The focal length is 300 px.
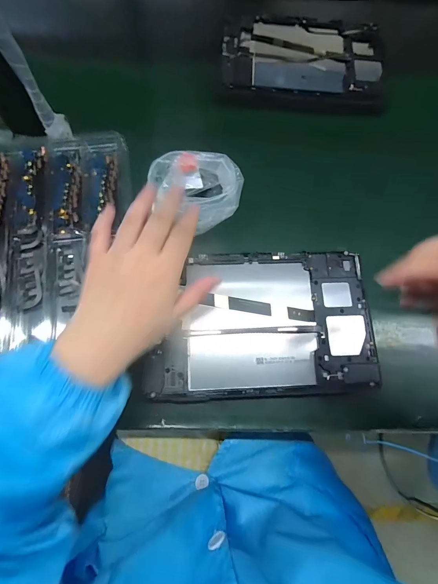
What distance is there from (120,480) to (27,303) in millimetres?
269

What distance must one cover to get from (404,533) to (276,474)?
58.2cm

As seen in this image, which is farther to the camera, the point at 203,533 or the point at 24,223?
the point at 24,223

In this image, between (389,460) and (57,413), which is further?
(389,460)

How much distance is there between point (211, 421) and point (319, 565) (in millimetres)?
148

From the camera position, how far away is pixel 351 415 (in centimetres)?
36.6

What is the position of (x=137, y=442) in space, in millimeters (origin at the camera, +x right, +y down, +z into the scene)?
(-114, 211, 425)

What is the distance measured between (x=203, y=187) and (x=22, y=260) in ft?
0.746

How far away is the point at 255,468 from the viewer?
0.412 meters

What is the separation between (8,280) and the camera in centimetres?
33.3

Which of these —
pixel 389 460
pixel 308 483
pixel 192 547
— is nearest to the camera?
pixel 192 547

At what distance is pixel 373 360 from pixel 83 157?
42.0cm

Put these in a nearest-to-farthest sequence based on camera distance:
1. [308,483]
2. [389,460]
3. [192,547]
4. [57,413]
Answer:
[57,413] < [192,547] < [308,483] < [389,460]

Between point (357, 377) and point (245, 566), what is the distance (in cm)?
19.8

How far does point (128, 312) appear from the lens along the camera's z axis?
21.9cm

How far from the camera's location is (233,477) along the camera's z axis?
15.69 inches

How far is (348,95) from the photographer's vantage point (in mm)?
421

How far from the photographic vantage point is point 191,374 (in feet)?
1.006

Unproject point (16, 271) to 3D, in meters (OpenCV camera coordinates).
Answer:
(-0.226, -0.023, 0.339)

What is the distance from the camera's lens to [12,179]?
0.365m

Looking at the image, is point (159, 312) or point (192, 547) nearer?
point (159, 312)

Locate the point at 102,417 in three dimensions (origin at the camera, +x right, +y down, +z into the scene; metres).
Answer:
(-0.085, 0.091, 0.220)

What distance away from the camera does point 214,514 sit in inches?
13.05
